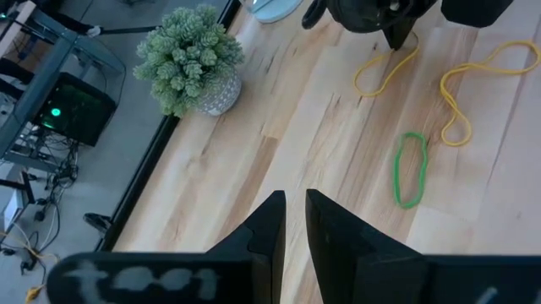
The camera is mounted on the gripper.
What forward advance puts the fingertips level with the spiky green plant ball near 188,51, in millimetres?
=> Approximately 268 millimetres.
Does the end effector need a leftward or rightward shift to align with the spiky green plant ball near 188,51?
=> Left.
